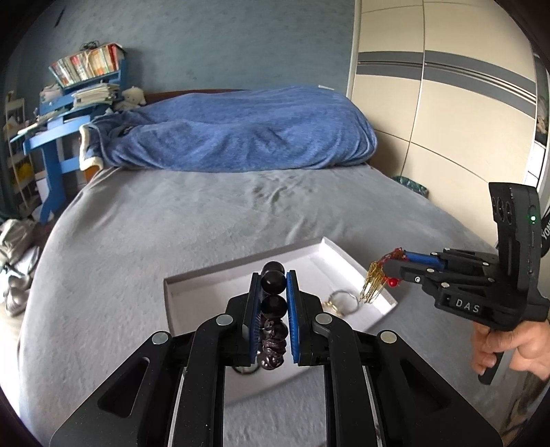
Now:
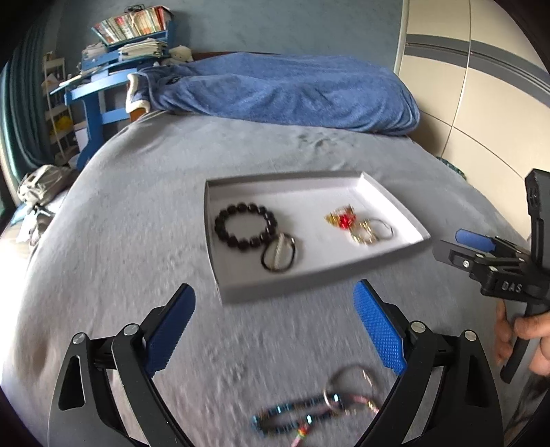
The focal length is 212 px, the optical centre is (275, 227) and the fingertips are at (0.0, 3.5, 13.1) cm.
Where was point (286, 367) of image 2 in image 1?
out of view
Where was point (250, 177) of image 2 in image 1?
[207, 269]
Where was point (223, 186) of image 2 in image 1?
[182, 281]
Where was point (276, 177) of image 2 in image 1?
[233, 263]
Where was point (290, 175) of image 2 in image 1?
[247, 259]
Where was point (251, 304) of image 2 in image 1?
[231, 407]
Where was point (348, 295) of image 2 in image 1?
[318, 382]
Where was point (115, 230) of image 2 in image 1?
[89, 335]
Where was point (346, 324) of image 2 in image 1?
[319, 409]
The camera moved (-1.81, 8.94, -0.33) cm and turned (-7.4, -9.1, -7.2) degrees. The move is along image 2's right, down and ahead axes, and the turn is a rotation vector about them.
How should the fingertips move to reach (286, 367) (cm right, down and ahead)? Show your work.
Same point in image 1: out of view, so can't triangulate
Estimated depth ~ 15.3 cm
Right of the camera ~ 1.0 cm
Down from the camera ~ 12.1 cm
From the fingertips = (right, down, depth) - fingertips = (1.0, 12.1, 15.3) - (0.0, 3.5, 13.1) = (1.0, 8.6, 2.2) cm
Would closing now pinch that exact spot? no
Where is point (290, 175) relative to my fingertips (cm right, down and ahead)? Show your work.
Same point in image 1: (247, 259)
Lens distortion: small
Corrected for the turn = (247, 259) rotated by (7.4, 9.1, 7.2) degrees = (279, 230)
Shift in y = 230 - 175 = 55 px
Pixels from centre = 230 - 227 = 3 px
Depth = (focal length * move down - pixels from centre * move ahead) / shift = (212 * 8.94 - 3 * (-0.33)) / 55 = (1895.28 - (-0.99)) / 55 = 1896.27 / 55 = 34.5 cm
Right of the camera = (x - centre x) * depth / focal length = (290 - 275) * 34.5 / 212 = 2.4 cm
Down from the camera = (y - centre y) * depth / focal length = (175 - 227) * 34.5 / 212 = -8.5 cm
From the fingertips = (right, down, depth) - fingertips = (2.4, -8.5, 34.5) - (0.0, 3.5, 13.1) = (2.4, -12.0, 21.4) cm
Would closing now pinch that exact spot? no
